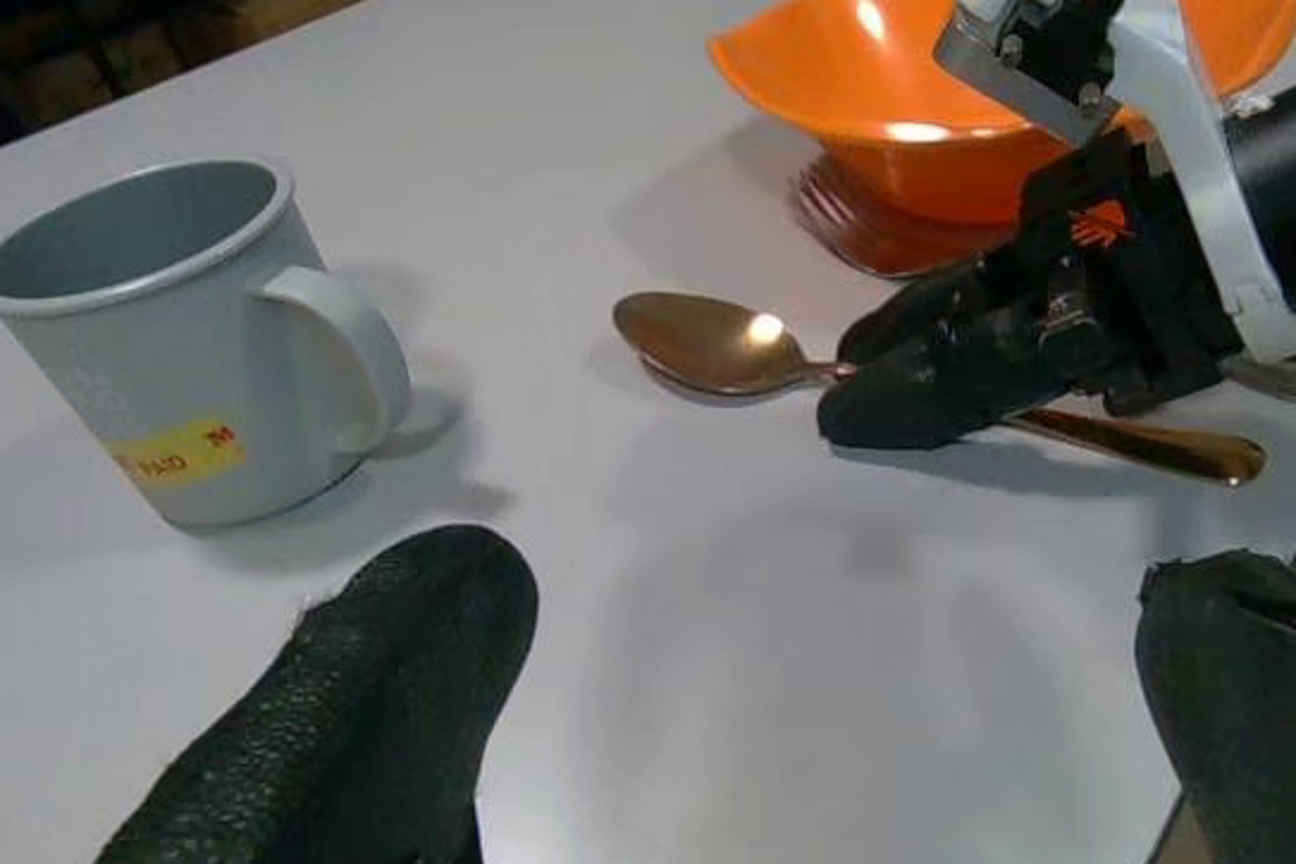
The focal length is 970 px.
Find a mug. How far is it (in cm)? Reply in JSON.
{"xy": [158, 332], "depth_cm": 21.5}
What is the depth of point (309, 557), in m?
0.261
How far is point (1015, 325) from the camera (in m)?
0.227
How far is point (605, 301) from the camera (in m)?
0.333
